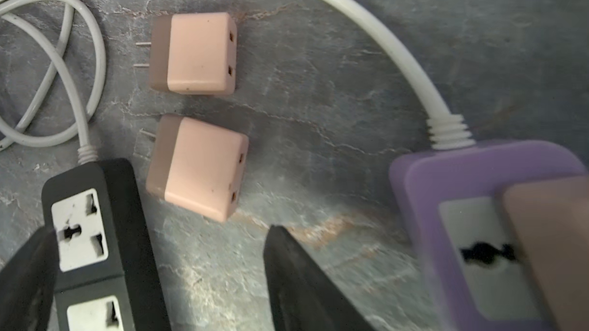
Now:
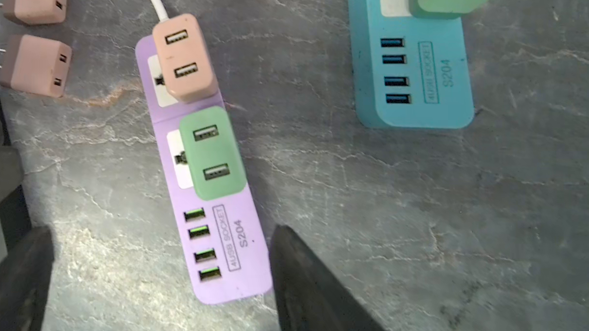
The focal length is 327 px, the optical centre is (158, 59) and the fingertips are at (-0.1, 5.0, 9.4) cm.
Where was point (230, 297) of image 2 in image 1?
out of view
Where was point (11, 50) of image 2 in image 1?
[164, 140]
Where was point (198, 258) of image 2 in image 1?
out of view
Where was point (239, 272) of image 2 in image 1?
out of view
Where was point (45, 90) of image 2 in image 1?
[219, 214]
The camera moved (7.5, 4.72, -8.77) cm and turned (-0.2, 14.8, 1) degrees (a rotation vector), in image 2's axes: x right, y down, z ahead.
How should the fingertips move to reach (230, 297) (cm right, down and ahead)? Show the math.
Match in image 1: out of view, so can't triangulate
Depth by eye ~ 18.8 cm
Right of the camera ~ 4.1 cm
Down from the camera ~ 12.9 cm
From the fingertips = (right, down, depth) - fingertips = (4.1, 12.9, 18.8) - (-0.1, 5.0, 9.4) = (4.2, 7.9, 9.4) cm
Is that point where the fingertips would close? no
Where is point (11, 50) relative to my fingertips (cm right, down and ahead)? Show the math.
Match in image 1: (164, 140)
Lens distortion: small
Corrected for the turn = (164, 140) rotated by (0.2, -14.8, -1) degrees = (79, 142)
Parallax in y = 142 - 50 = 92 px
Pixels from centre = 142 - 59 = 83 px
Depth = (focal length * move down - pixels from centre * move ahead) / parallax = (327 * 4.72 - 83 * (-8.77)) / 92 = (1543.44 - (-727.91)) / 92 = 2271.35 / 92 = 24.7 cm
Right of the camera = (x - centre x) * depth / focal length = (11 - 158) * 24.7 / 327 = -11.1 cm
Down from the camera = (y - centre y) * depth / focal length = (50 - 59) * 24.7 / 327 = -0.7 cm
From the fingertips = (right, down, depth) - fingertips = (-11.1, -0.7, 24.7) - (-0.1, 5.0, 9.4) = (-11.0, -5.7, 15.3) cm
Is that point where the fingertips would close? no
